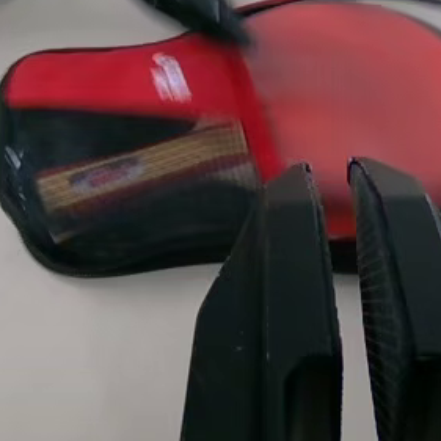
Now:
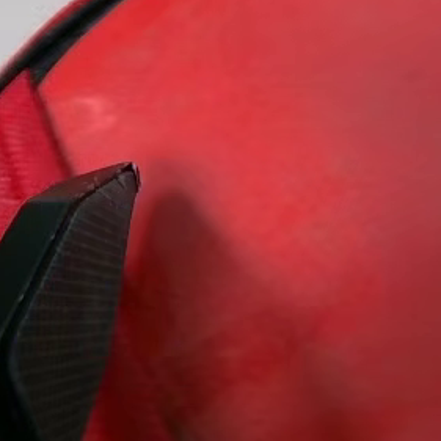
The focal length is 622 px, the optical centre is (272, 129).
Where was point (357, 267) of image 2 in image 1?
[312, 102]
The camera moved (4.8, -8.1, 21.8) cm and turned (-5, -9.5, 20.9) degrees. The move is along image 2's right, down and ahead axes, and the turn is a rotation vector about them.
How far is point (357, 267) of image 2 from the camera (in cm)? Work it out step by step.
Same point in image 1: (312, 102)
Lens distortion: small
With the camera's turn undone = (312, 102) rotated by (5, 9.5, -20.9) degrees = (393, 15)
Parallax in y = 15 − 267 = -252 px
Pixels from centre = 15 − 129 = -114 px
Depth = (focal length × move down − pixels from centre × move ahead) / parallax = (622 × (-8.1) − (-114) × 21.8) / (-252) = (-5038.2 − (-2485.2)) / (-252) = -2553 / (-252) = 10.1 cm
